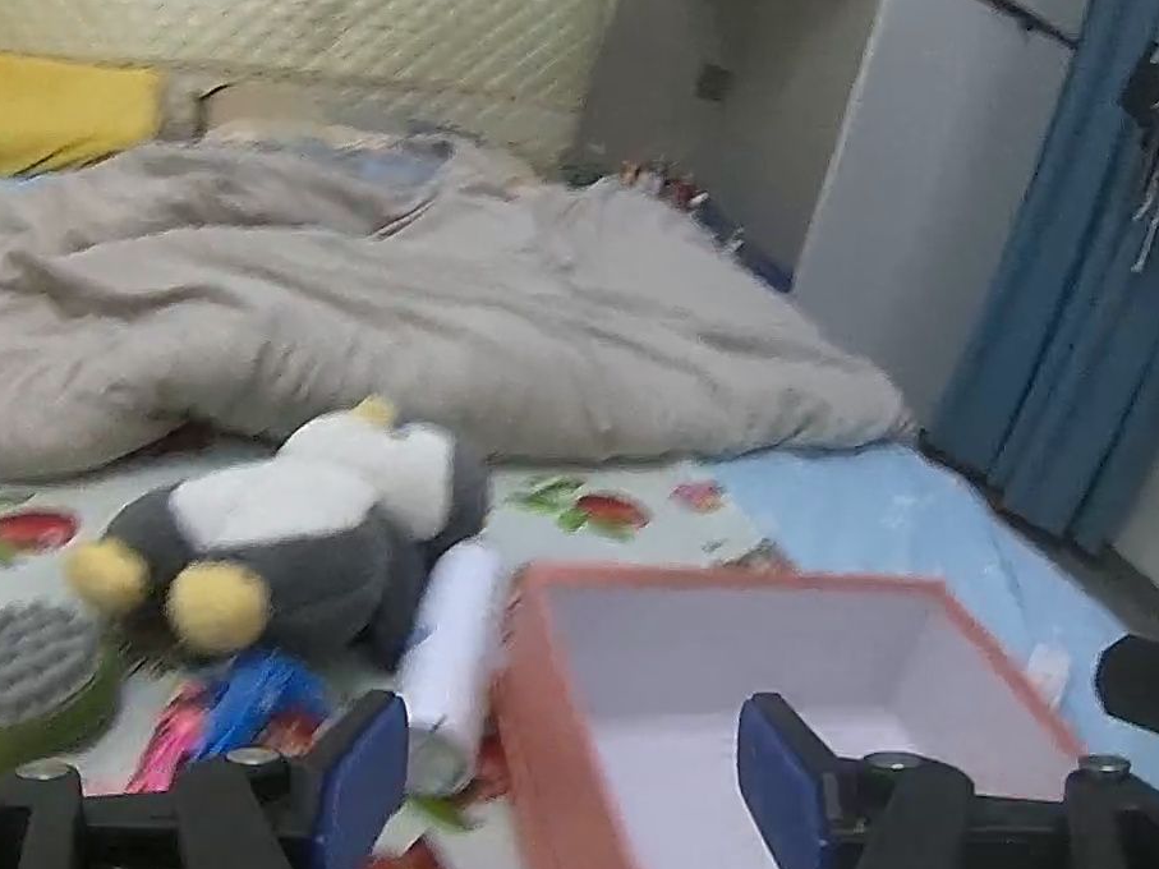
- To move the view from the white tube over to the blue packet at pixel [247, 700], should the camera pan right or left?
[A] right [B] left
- B
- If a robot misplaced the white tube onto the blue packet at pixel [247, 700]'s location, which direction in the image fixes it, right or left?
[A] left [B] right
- B
